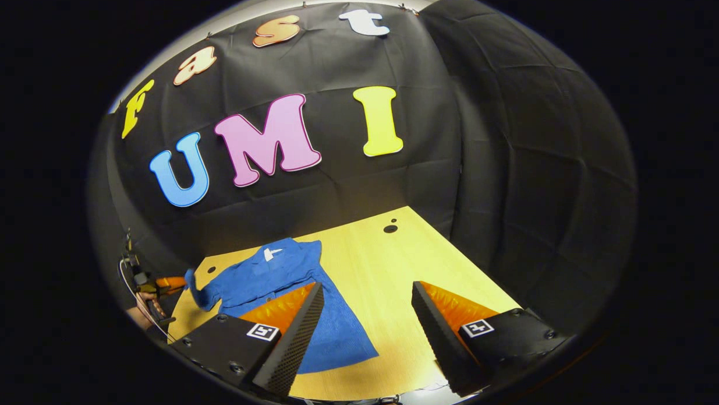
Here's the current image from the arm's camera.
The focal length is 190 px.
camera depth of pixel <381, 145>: 0.70 meters
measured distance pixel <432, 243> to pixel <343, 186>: 0.42 meters
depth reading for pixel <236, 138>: 0.54 meters
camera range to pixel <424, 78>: 0.62 meters
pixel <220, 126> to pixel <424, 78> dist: 0.88 meters
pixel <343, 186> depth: 0.74 meters
